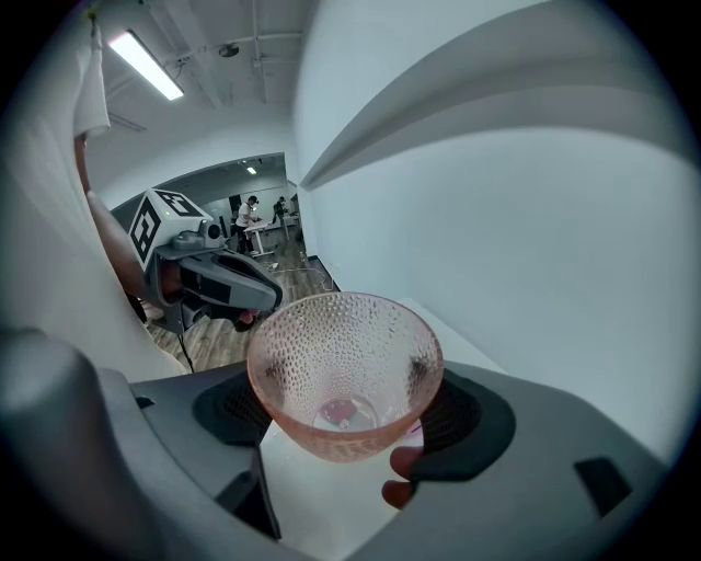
Q1. How far does the surface at 431,307 lie from the point of view of this shot (cm)? Tell me briefly.
A1. 62.3cm, roughly.

Q2. how far between the cup @ 344,373 and the surface at 449,300
Measure in cm. Tell me briefly.
A2. Around 55.9cm.

Q3. From where this photo was taken, how far away is the cup @ 344,373 (cm)? Tell me briefly.
A3. Looks like 10.0cm.

Q4. How far from the camera would you say the surface at 342,310 is (cm)? Tell me briefly.
A4. The surface at 342,310 sits about 9.6cm away.

Q5. Work out which of the surface at 449,300 and the surface at 275,216 is closer to the camera. Tell me briefly.
A5. The surface at 449,300, it seems.

